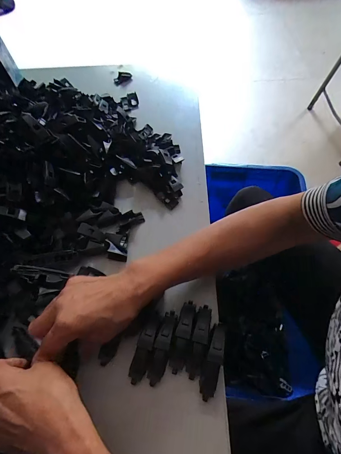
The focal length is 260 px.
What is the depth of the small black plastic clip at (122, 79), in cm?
58.5
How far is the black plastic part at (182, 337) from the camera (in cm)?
31.1
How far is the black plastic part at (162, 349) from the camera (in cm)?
30.5
